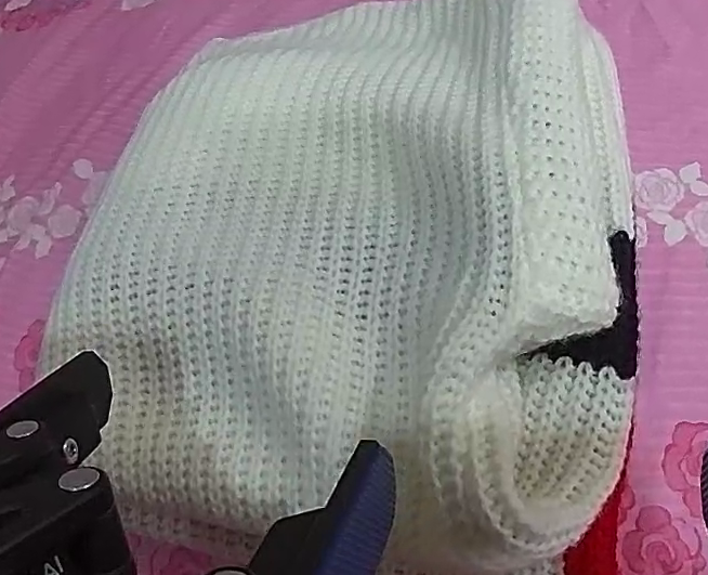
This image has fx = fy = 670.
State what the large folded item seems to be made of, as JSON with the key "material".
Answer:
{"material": "knitted yarn"}
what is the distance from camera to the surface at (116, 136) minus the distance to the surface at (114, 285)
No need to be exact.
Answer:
Close to 15 centimeters.
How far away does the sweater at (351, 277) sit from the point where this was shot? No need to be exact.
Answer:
Maybe 21 centimeters.
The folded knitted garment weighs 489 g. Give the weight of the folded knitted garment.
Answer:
489 g
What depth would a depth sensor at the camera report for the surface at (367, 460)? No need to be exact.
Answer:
The surface at (367, 460) sits about 11 centimeters away.
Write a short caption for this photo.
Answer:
Folded knitwear on floral bedding
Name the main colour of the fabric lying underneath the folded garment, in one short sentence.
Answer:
The fabric underneath is pink.
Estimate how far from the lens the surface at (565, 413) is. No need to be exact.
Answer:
It's roughly 18 centimeters from the lens.
